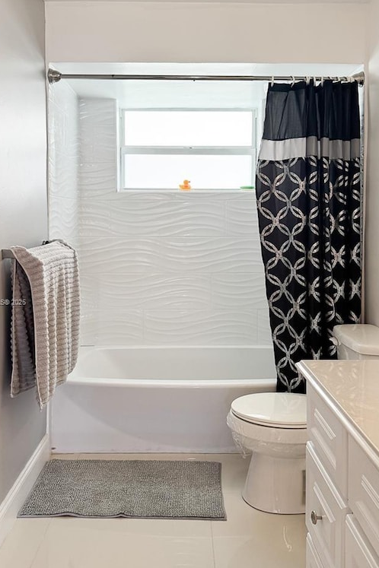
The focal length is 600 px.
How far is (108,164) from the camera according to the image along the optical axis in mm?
4082

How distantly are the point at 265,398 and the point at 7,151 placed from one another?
5.32 feet

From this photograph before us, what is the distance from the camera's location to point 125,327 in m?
4.11

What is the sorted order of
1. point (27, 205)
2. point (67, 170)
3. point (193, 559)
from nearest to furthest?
1. point (193, 559)
2. point (27, 205)
3. point (67, 170)

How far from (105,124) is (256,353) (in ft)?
6.05

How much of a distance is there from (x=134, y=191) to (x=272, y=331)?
149 cm

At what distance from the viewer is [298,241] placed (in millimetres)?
3140

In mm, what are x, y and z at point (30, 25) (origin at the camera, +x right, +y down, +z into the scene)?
(-744, -1205, 2836)

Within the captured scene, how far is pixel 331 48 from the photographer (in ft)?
10.4

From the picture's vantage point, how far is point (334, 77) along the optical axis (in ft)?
10.5

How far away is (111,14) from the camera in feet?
10.3

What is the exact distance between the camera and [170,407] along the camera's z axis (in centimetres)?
322

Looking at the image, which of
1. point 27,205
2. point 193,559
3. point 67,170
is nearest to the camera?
point 193,559

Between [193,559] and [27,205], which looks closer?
[193,559]

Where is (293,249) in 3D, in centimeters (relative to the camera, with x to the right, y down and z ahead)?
(54, -18, 315)

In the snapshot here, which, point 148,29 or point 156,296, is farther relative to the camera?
point 156,296

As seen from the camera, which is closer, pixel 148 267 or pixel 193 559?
pixel 193 559

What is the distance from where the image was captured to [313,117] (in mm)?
3136

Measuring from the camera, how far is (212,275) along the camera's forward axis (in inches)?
163

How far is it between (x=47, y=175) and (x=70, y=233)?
0.67m

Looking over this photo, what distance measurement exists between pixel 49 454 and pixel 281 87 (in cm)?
228

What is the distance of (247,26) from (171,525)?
2.46 meters

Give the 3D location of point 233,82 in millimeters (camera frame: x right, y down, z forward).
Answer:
(259, -1199, 3648)
